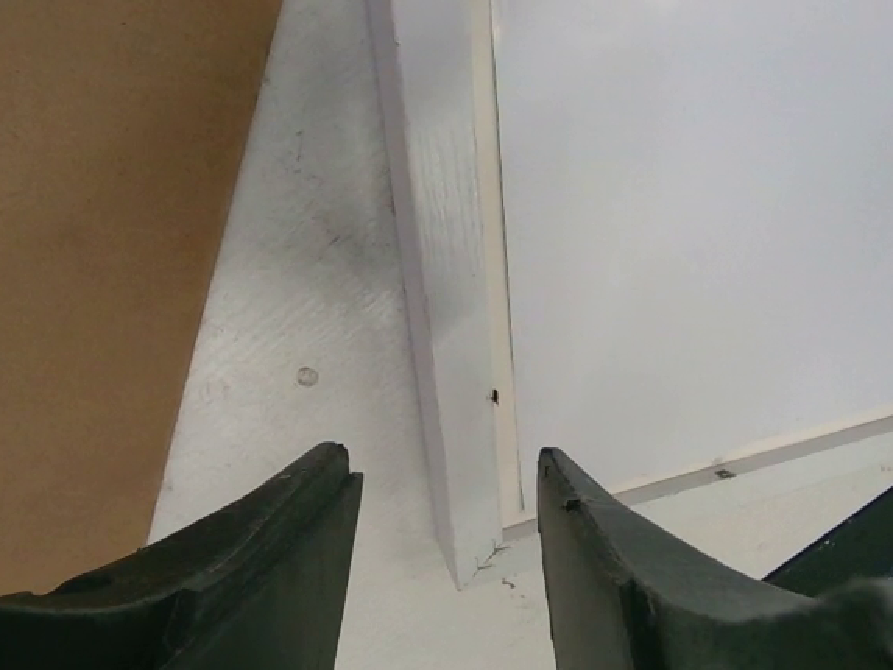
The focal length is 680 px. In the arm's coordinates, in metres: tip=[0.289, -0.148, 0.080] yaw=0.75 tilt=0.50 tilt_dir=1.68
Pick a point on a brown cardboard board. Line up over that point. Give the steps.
Brown cardboard board: pixel (30, 125)
Where the gripper would land: (380, 332)
Offset right in the image ≈ -0.081 m
Offset up in the image ≈ 0.064 m
Image right, in the arm's axes = (cos(yaw), sin(yaw)) = (cos(0.75), sin(0.75)) = (0.732, 0.682)
Image up, in the arm's axes = (-sin(yaw), cos(yaw)) = (-0.682, 0.732)
Move = offset right * image right + offset up * image up = -0.081 * (0.732, 0.682) + 0.064 * (-0.682, 0.732) = (-0.103, -0.008) m
Target = tip + move = (0.289, -0.148) + (-0.103, -0.008) = (0.186, -0.156) m
Length of the move = sqrt((-0.103)^2 + (-0.008)^2) = 0.103 m
Already lined up (within 0.02 m)? 0.103 >= 0.02, so no
